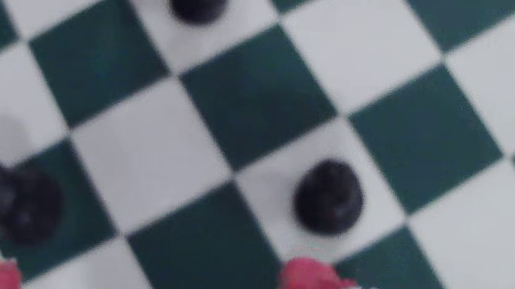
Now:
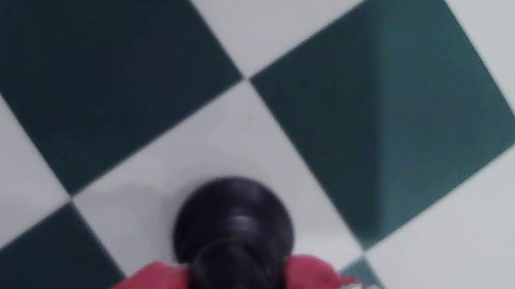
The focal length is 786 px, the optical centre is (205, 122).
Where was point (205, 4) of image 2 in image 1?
[322, 75]
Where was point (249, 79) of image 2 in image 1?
[344, 117]
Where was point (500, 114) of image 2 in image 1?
[490, 146]
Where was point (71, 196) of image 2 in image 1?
[234, 173]
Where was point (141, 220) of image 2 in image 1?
[276, 191]
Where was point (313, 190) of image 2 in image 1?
[377, 181]
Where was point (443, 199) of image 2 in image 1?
[455, 192]
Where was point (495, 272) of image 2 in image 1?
[489, 240]
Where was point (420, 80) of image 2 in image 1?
[441, 123]
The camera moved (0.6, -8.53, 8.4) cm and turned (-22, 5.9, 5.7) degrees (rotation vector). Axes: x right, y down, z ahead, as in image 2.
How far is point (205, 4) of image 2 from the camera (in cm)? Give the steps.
Same point in image 1: (322, 75)
Lens distortion: small
Corrected for the turn = (322, 75) rotated by (22, -5.9, -5.7) degrees = (226, -258)
Shift in y = -258 - 4 = -262 px
Pixels from centre = -258 - 122 = -380 px
Depth = (focal length × move down - pixels from centre × move ahead) / shift = (786 × (-8.53) - (-380) × 8.4) / (-262) = (-6704.58 - (-3192)) / (-262) = -3512.58 / (-262) = 13.4 cm
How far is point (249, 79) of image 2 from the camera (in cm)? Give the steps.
Same point in image 1: (344, 117)
Lens distortion: small
Corrected for the turn = (344, 117) rotated by (22, -5.9, -5.7) degrees = (252, -210)
Shift in y = -210 - 79 = -289 px
Pixels from centre = -210 - 122 = -332 px
Depth = (focal length × move down - pixels from centre × move ahead) / shift = (786 × (-8.53) - (-332) × 8.4) / (-289) = (-6704.58 - (-2788.8)) / (-289) = -3915.78 / (-289) = 13.5 cm
